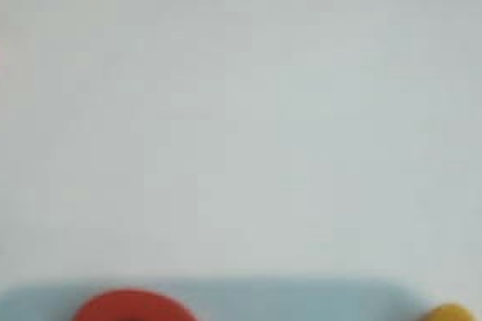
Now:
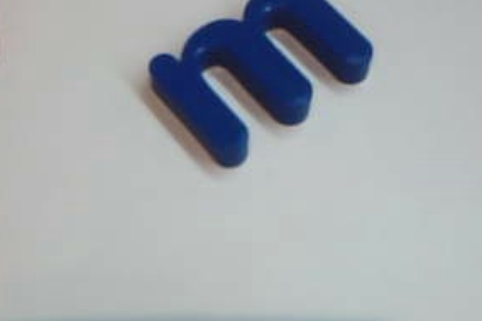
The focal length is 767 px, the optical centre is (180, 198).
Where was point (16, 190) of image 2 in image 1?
[30, 12]
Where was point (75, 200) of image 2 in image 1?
[84, 19]
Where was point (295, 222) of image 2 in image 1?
[283, 29]
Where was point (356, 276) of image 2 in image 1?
[337, 72]
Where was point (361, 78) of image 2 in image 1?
out of view
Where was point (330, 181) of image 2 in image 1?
out of view
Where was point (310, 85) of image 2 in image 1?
out of view
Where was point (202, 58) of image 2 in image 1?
out of view
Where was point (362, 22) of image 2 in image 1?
out of view
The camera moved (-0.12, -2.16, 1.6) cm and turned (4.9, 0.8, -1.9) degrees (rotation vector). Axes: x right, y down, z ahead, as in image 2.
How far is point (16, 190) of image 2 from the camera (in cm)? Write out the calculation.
In image 1: (30, 12)
Lens distortion: small
Without the rotation = (30, 12) rotated by (-4.9, -0.8, 1.9) degrees = (27, 75)
Parallax in y = 75 − 190 = -115 px
Pixels from centre = 75 − 198 = -123 px
Depth = (focal length × move down − pixels from centre × move ahead) ÷ parallax = (767 × (-2.16) − (-123) × 1.6) ÷ (-115) = (-1656.72 − (-196.8)) ÷ (-115) = -1459.92 ÷ (-115) = 12.7 cm
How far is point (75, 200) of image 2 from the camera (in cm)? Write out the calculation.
In image 1: (84, 19)
Lens distortion: small
Without the rotation = (84, 19) rotated by (-4.9, -0.8, 1.9) degrees = (80, 84)
Parallax in y = 84 − 200 = -116 px
Pixels from centre = 84 − 198 = -114 px
Depth = (focal length × move down − pixels from centre × move ahead) ÷ parallax = (767 × (-2.16) − (-114) × 1.6) ÷ (-116) = (-1656.72 − (-182.4)) ÷ (-116) = -1474.32 ÷ (-116) = 12.7 cm
